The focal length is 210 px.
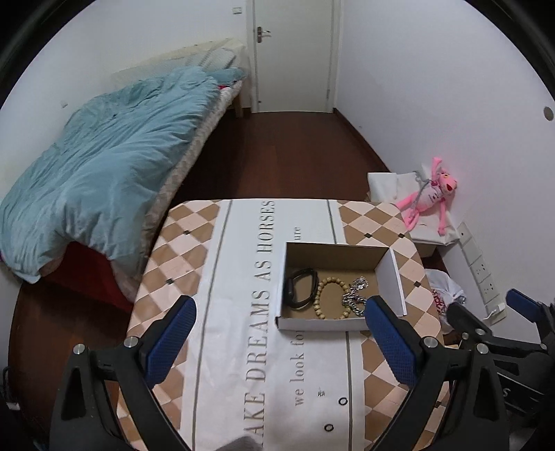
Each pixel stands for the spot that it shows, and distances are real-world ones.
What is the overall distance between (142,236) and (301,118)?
6.752 feet

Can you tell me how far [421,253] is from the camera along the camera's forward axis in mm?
782

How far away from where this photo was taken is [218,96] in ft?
3.536

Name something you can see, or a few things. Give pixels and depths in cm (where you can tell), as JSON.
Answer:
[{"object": "open cardboard box", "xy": [391, 281], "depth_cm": 29.3}, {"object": "blue duvet", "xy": [104, 167], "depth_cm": 35.1}, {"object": "silver chain", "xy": [355, 297]}, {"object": "table", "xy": [180, 243], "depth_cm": 40.6}, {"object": "wooden bead bracelet", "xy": [332, 298]}, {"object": "black band", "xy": [301, 288]}]

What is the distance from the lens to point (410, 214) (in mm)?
783

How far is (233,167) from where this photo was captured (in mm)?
1374

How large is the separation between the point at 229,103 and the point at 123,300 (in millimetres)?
1363

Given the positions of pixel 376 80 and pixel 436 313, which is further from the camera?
pixel 376 80

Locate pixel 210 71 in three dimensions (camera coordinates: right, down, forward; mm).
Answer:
(-667, -1580, 1521)

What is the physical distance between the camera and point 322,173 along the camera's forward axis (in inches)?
52.21

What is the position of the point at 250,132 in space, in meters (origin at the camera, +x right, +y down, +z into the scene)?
(-0.256, -0.938, 1.755)

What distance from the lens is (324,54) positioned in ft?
5.148

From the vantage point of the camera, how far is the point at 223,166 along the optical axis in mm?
1385

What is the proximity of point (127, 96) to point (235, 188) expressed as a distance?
1.339 m

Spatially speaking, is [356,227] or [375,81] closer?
[356,227]

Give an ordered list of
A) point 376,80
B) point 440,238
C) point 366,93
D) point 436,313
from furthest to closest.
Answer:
point 366,93
point 376,80
point 440,238
point 436,313

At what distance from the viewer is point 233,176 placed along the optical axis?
130.7cm

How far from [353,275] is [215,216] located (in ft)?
1.016
